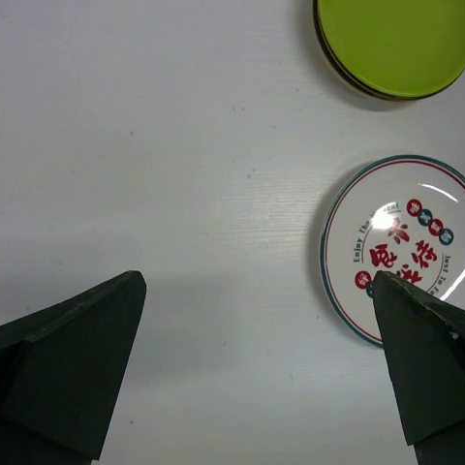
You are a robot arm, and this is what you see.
| fingertips to the ringed white plate seen at column 409, row 217 | 0.24 m. |
| hand lateral shift for the lime green plate seen at column 405, row 47 | Right by 0.13 m. |
